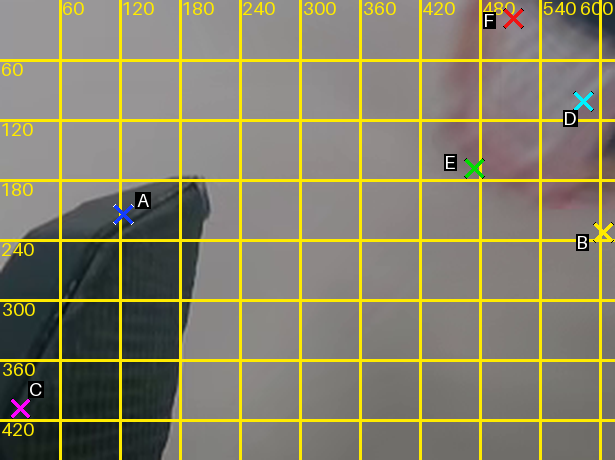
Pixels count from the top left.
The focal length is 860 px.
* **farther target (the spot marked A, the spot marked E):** spot marked E
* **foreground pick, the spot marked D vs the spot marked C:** spot marked C
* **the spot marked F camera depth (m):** 0.184
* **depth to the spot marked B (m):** 0.190
